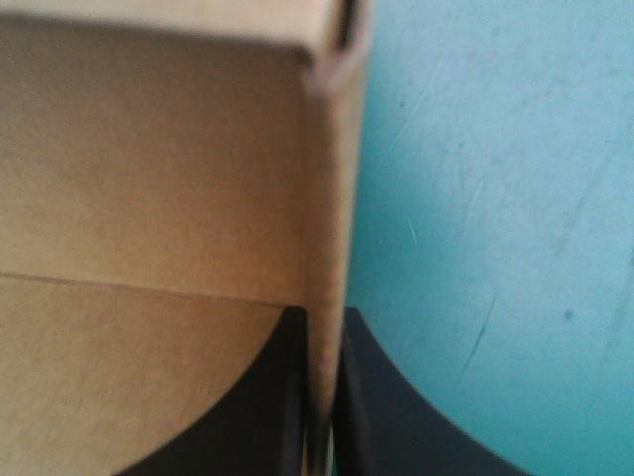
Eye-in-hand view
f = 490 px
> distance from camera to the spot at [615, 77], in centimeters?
20 cm.
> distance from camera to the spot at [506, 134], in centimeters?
20 cm.
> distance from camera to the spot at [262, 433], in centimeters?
7 cm.
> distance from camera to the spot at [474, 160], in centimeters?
21 cm.
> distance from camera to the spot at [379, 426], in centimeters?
7 cm.
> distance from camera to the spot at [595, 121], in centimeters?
20 cm.
